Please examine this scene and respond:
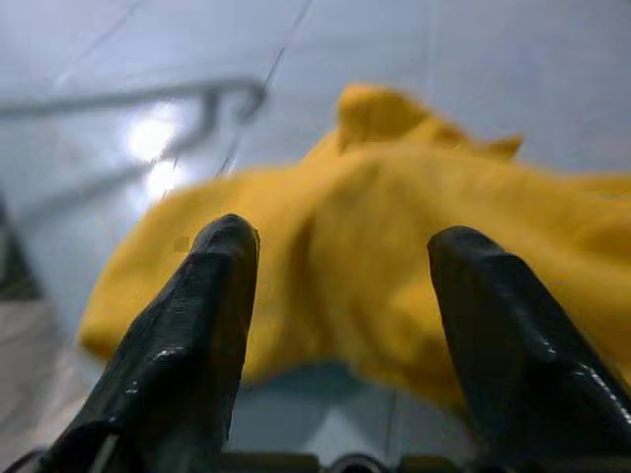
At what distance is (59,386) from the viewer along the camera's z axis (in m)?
0.876

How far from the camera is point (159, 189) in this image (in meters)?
0.201

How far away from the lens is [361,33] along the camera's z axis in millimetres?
337

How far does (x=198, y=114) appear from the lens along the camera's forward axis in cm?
23.7

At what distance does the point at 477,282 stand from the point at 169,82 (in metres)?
0.234

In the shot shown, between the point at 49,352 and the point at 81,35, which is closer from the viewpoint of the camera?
the point at 81,35

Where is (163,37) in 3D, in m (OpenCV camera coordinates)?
(-0.104, -0.134, 0.271)

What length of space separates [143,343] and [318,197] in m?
0.075

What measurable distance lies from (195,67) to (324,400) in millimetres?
220

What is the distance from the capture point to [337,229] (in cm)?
12.3

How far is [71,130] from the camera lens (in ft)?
0.689

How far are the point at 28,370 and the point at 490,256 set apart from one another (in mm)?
1086

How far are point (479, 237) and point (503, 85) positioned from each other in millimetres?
307

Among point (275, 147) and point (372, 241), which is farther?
point (275, 147)

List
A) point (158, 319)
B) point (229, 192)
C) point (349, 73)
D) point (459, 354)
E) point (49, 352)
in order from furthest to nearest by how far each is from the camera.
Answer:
point (49, 352)
point (349, 73)
point (229, 192)
point (459, 354)
point (158, 319)

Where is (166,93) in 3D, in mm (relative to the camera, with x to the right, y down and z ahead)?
(-90, -85, 241)

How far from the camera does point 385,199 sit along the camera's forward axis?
0.127 metres

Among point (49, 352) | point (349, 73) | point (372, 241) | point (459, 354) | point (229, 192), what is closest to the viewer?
point (459, 354)

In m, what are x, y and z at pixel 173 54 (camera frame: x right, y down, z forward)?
(-0.094, -0.119, 0.263)

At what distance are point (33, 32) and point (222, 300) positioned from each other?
275mm

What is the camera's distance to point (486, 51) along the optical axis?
14.53 inches

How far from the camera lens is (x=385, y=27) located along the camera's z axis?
0.352m

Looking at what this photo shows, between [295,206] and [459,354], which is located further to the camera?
[295,206]
